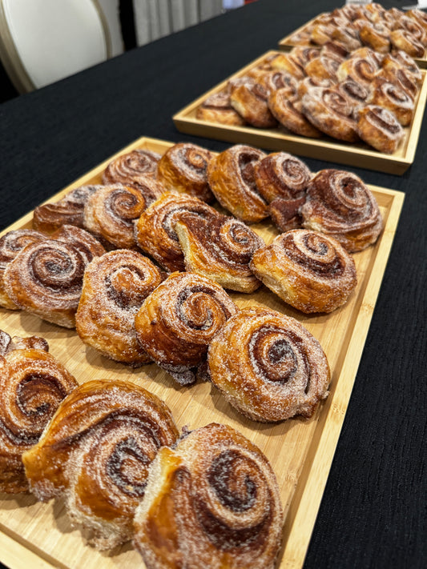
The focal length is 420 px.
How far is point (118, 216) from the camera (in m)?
0.41
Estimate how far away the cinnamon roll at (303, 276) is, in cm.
38.2
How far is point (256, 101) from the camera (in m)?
0.64
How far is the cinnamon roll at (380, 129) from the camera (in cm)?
59.0
